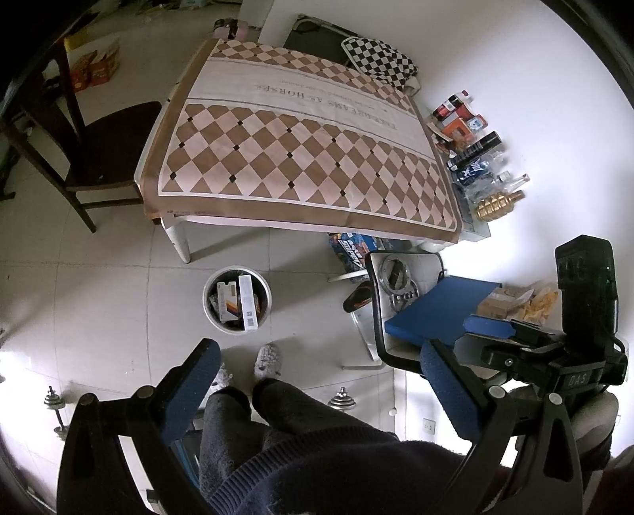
The range from the camera to the point at [247, 384] is 100.5 centimetres.
Between the point at [225, 249] and the point at [176, 205], the greater distance from the camera belongs to the point at [225, 249].
The camera is separated from the point at [143, 184] by 34.8 centimetres.
Measured from the camera, the point at [369, 266] is 91.7 centimetres away.
The point at [135, 134] is at a depth of 61.5 centimetres.
